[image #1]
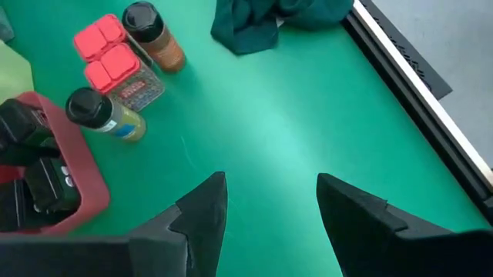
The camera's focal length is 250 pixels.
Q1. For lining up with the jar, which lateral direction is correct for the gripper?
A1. Left.

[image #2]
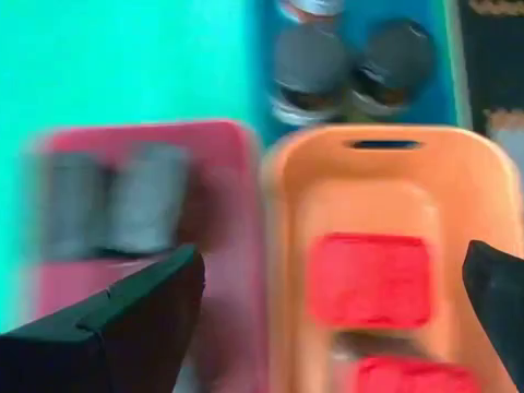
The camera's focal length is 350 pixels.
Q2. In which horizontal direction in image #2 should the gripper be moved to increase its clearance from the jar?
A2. Left.

